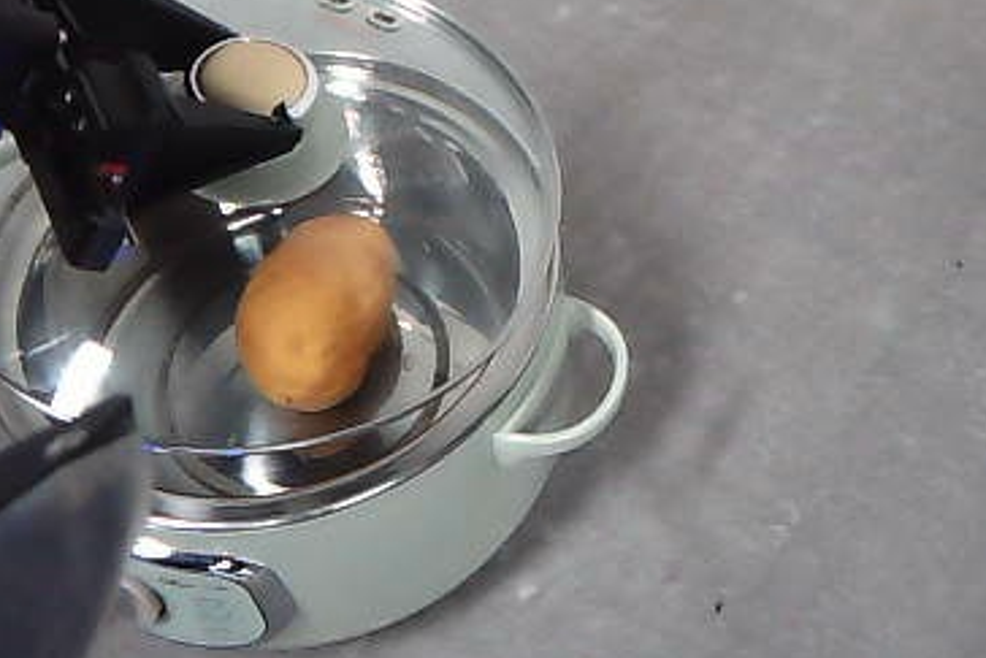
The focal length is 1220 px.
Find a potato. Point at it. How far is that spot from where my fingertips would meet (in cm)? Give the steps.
Where the fingertips would meet: at (573, 426), depth ≈ 13.4 cm
Potato: at (318, 315), depth ≈ 52.3 cm
Forward = object depth - fingertip depth = 52.3 - 13.4 = 38.9 cm
Right of the fingertips ≈ -11.0 cm
Down from the fingertips ≈ 2.8 cm
Straight-line distance = √(forward² + right² + down²) = √(38.9² + (-11.0)² + 2.8²) = 40.5 cm
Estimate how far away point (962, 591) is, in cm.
55.1
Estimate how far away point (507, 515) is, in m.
0.519
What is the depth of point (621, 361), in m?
0.486
